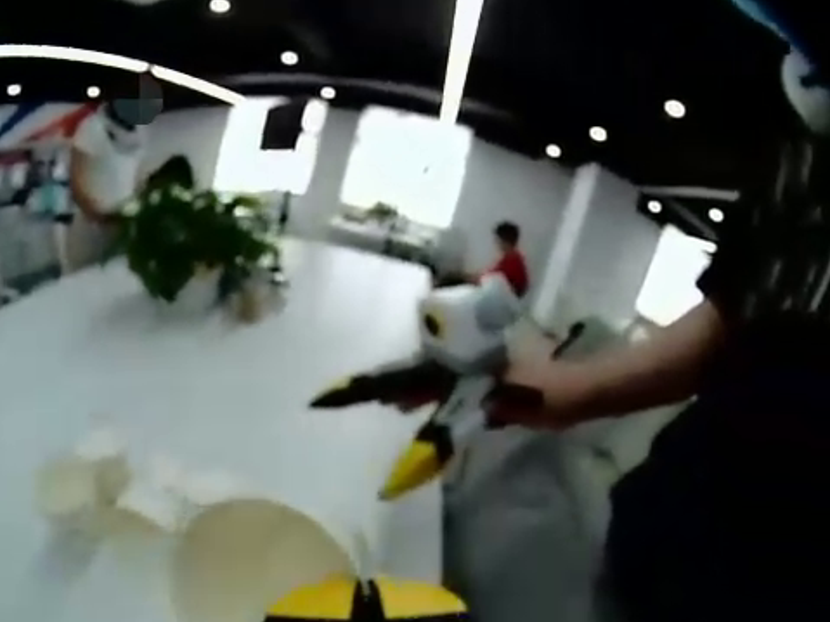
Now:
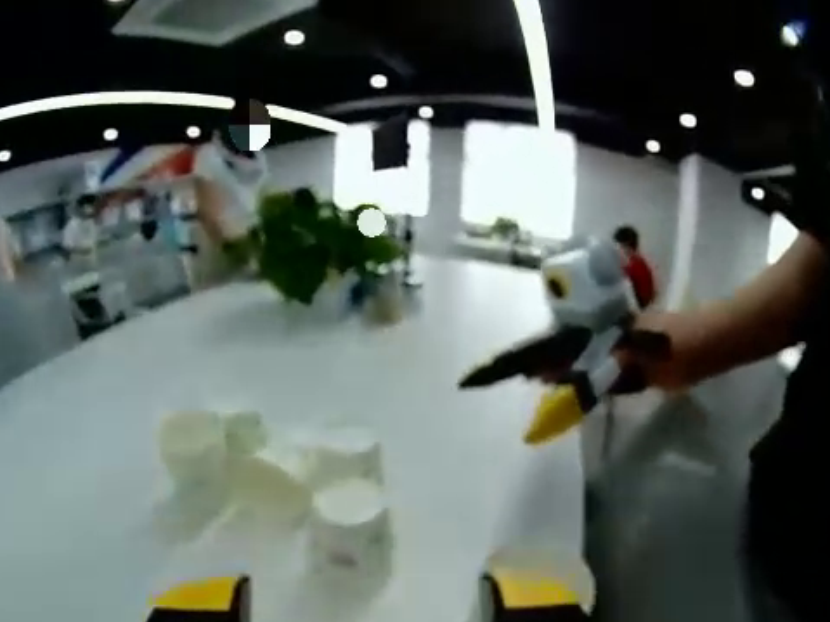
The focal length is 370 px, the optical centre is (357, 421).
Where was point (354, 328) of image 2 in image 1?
[217, 326]
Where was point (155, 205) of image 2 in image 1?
[38, 169]
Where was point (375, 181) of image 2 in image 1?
[259, 159]
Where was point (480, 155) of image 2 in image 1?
[372, 138]
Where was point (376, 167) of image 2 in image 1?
[264, 146]
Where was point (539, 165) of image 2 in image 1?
[430, 155]
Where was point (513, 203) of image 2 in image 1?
[396, 190]
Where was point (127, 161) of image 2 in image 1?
[24, 118]
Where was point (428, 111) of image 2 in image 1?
[331, 92]
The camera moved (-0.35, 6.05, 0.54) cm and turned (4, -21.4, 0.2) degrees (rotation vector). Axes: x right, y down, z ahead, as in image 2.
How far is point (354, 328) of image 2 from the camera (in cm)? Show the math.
Match in image 1: (217, 326)
Lens distortion: too large to triangulate
Estimated depth ~ 79.6 cm
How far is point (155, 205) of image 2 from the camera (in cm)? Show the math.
Match in image 1: (38, 169)
Lens distortion: too large to triangulate
Estimated depth ~ 312.7 cm
